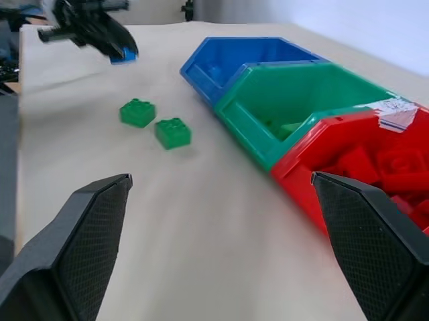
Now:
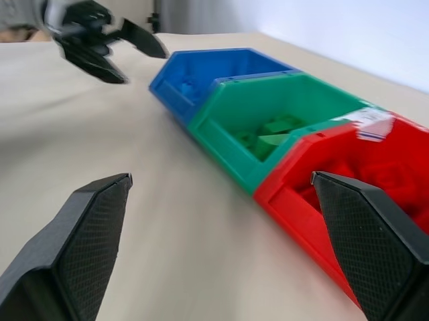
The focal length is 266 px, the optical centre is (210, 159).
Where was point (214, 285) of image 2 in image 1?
[228, 245]
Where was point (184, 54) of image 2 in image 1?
[215, 40]
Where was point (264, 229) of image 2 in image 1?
[278, 203]
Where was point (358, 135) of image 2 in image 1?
[379, 123]
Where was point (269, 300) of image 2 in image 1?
[276, 262]
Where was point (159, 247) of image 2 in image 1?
[182, 210]
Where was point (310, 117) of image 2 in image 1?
[333, 106]
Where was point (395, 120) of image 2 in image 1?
[417, 110]
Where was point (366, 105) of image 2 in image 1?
[391, 96]
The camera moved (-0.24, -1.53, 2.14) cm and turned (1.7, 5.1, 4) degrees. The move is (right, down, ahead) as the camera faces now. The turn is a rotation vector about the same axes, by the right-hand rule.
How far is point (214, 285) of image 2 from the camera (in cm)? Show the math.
Match in image 1: (228, 245)
Lens distortion: small
With the camera's turn undone = (228, 245) rotated by (-1.7, -5.1, -4) degrees = (211, 253)
Disparity in y = 253 - 285 = -32 px
Pixels from centre = 253 - 159 = 94 px
Depth = (focal length * move down - pixels from centre * move ahead) / disparity = (266 * (-1.53) - 94 * 2.14) / (-32) = (-406.98 - 201.16) / (-32) = -608.14 / (-32) = 19.0 cm
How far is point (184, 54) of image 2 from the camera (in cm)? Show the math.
Match in image 1: (215, 40)
Lens distortion: small
With the camera's turn undone = (215, 40) rotated by (-1.7, -5.1, -4) degrees = (183, 50)
Disparity in y = 50 - 54 = -4 px, too small to triangulate
Depth ≈ 36.5 cm
